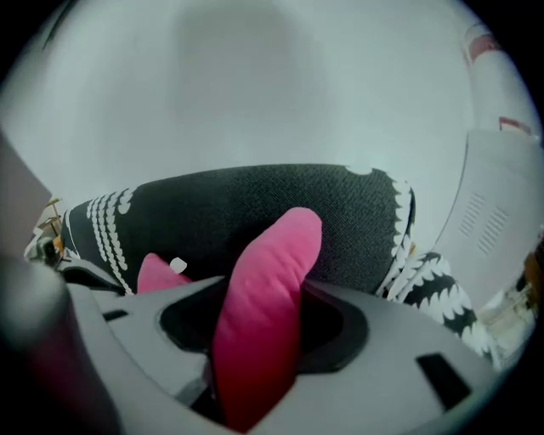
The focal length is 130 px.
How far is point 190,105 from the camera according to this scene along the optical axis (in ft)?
0.605
